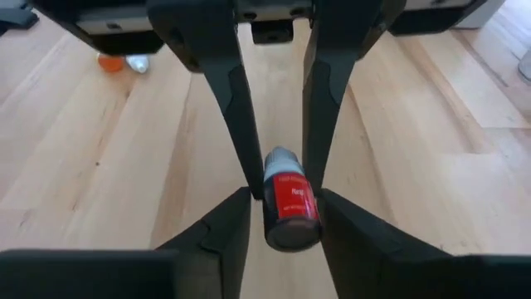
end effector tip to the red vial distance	2.2 centimeters.
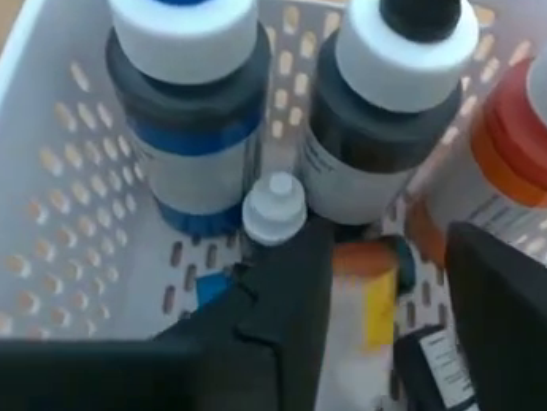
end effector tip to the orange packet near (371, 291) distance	6.1 centimeters.
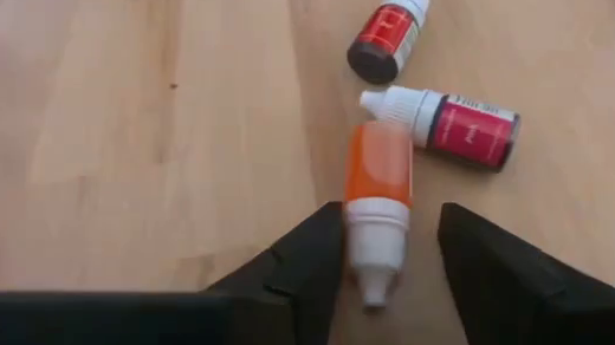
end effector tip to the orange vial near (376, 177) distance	1.9 centimeters.
